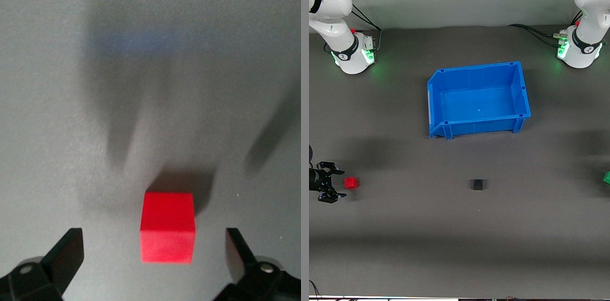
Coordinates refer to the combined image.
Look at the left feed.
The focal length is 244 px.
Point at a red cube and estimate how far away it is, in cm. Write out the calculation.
Pixel: (167, 226)
Endpoints: (167, 263), (168, 191)
Size in the image = √((168 − 167)² + (263 − 191)²) = 72 px
Actual size ≈ 4.7 cm
Distance = focal length × actual size / size in the image = 244 × 4.7 / 72 = 15.9 cm
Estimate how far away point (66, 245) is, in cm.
13.0
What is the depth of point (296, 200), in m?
0.18
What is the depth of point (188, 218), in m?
0.15
